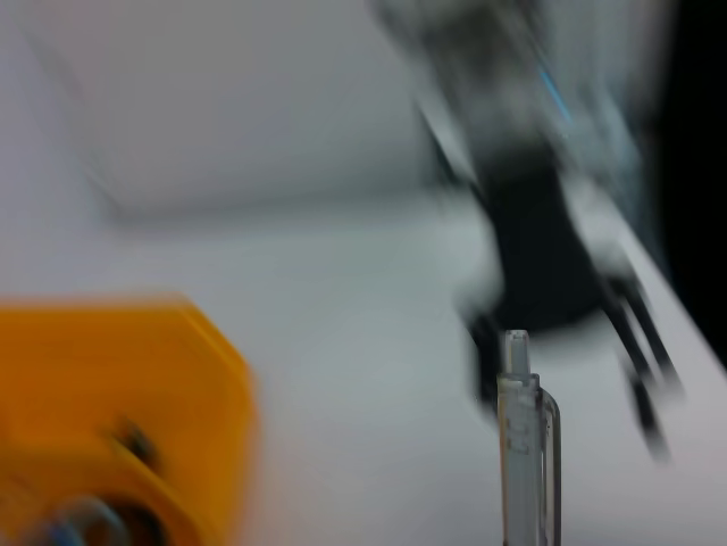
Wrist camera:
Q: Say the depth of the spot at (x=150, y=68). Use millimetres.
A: 692mm
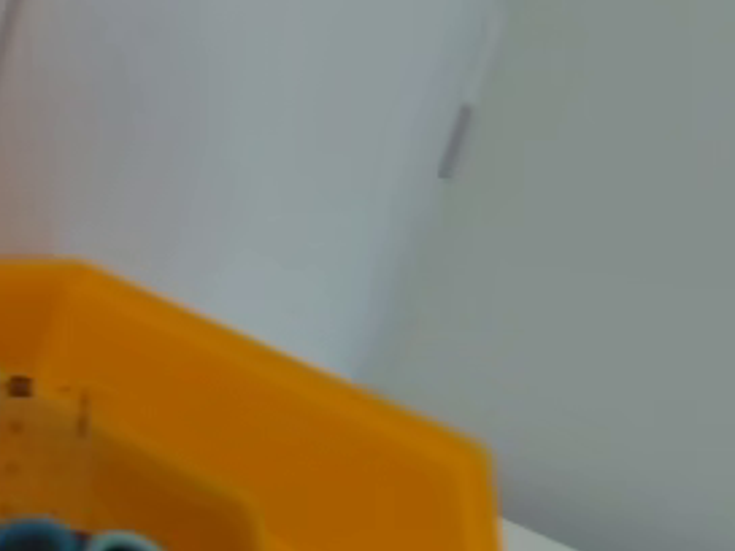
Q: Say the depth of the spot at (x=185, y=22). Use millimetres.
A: 635mm
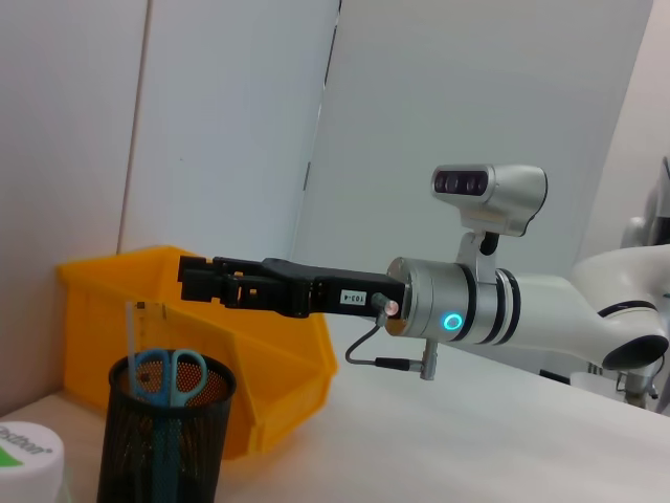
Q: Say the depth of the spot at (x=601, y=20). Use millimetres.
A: 776mm
